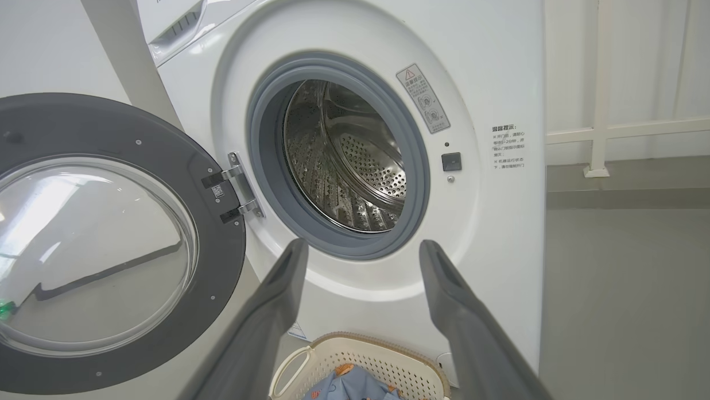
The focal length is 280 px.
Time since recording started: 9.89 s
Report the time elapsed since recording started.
9.89 s
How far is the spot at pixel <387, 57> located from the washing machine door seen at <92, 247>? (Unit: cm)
48 cm
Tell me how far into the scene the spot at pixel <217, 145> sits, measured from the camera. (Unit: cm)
I'd say 52 cm.
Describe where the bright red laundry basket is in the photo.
The laundry basket is actually cream or beige, not bright red, and it sits at the bottom of the photo in front of the washing machine.
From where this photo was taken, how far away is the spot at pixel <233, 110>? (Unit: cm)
47 cm.
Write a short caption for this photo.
Gripper facing an open front-loading washing machine
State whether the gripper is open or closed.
The gripper is open, with its two fingers spread apart.
